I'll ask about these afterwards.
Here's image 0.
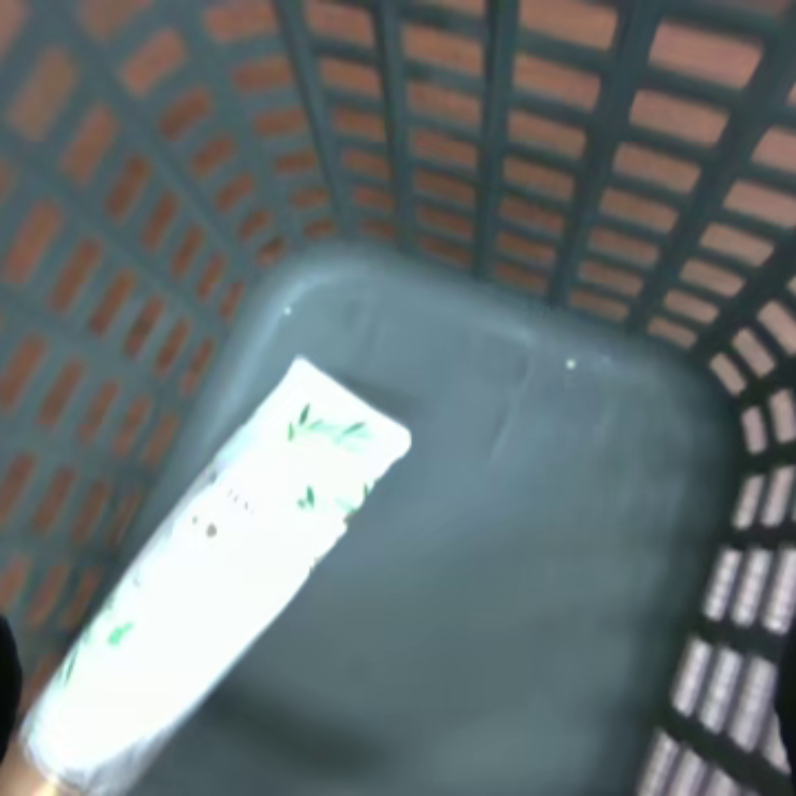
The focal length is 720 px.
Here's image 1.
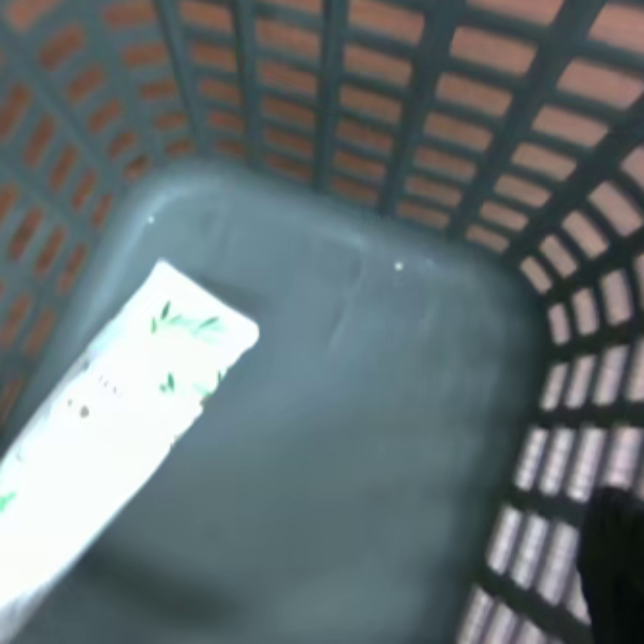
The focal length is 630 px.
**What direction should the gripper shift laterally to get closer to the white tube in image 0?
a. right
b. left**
b.

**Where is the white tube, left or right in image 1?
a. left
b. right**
a.

